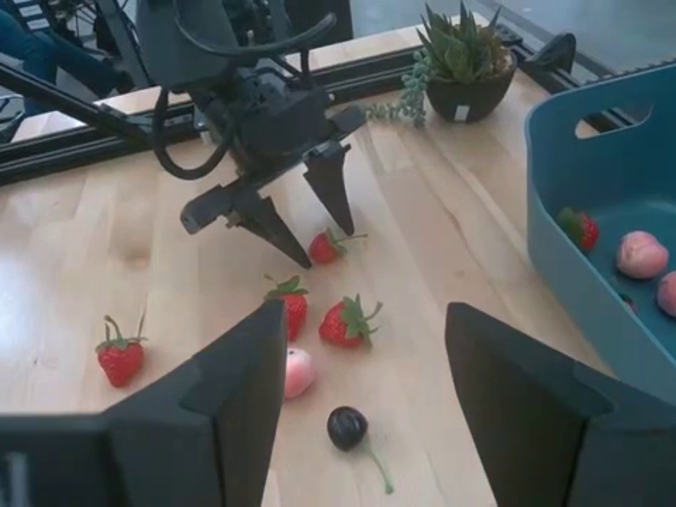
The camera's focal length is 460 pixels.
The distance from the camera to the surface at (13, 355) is 37.8 cm.
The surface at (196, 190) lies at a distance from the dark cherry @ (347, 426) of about 32.9 cm.
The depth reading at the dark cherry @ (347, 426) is 28.1 cm.
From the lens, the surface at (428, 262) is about 38.9 cm away.
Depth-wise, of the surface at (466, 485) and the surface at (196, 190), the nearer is the surface at (466, 485).
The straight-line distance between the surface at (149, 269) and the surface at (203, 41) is 22.7 cm.
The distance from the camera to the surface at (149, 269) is 42.9 cm.
